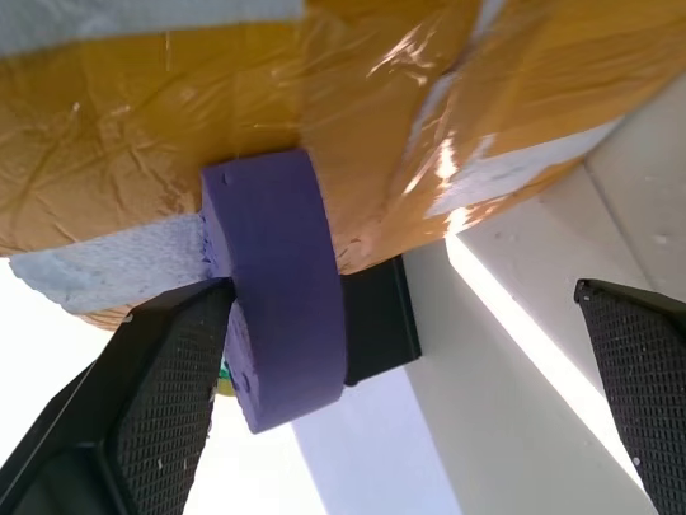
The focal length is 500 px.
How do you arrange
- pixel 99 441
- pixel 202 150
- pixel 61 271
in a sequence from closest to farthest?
pixel 99 441, pixel 202 150, pixel 61 271

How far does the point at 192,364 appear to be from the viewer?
81 millimetres

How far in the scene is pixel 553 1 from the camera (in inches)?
3.32

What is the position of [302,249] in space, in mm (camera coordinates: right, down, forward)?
(-8, -1, 97)

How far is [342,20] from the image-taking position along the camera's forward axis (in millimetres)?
74

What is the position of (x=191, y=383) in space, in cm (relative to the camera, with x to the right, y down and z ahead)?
(-2.4, 2.0, 8.1)

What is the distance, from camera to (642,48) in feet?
0.393

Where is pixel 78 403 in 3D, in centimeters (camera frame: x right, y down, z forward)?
(-3.2, 1.8, 6.2)

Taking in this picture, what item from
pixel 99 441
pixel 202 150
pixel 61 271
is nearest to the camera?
pixel 99 441

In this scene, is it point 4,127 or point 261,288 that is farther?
point 261,288

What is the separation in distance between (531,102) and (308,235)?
0.068 meters

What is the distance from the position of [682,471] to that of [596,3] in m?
0.080

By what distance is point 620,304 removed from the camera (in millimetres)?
88

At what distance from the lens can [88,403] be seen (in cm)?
6.2

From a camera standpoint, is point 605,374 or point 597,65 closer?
point 605,374

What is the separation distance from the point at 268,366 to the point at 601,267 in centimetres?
17.0

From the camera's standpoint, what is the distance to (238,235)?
9.4 cm

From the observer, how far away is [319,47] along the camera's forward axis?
3.04 inches

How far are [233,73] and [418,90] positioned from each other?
0.122 feet

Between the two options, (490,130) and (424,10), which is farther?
(490,130)

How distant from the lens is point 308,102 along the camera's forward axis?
0.088 metres

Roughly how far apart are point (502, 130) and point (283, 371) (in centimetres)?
8.2

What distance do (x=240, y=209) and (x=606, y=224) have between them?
17.0 cm
